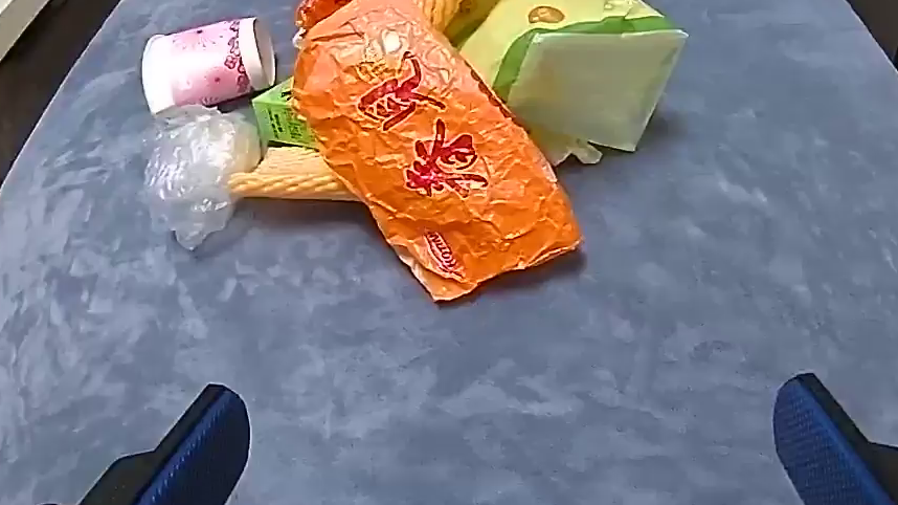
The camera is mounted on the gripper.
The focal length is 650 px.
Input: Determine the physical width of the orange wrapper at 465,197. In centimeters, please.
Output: 7.8 centimeters
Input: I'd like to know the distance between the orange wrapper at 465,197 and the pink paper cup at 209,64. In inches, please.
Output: 9.2 inches
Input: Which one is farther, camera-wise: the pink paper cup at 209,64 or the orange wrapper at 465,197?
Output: the pink paper cup
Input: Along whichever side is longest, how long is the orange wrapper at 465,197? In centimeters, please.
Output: 14.5 centimeters
